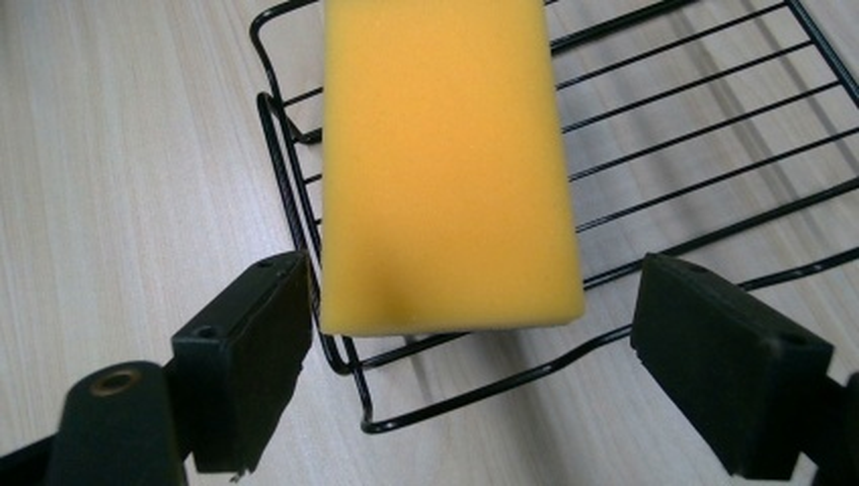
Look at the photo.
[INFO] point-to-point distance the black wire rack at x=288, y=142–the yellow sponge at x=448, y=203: 3 inches
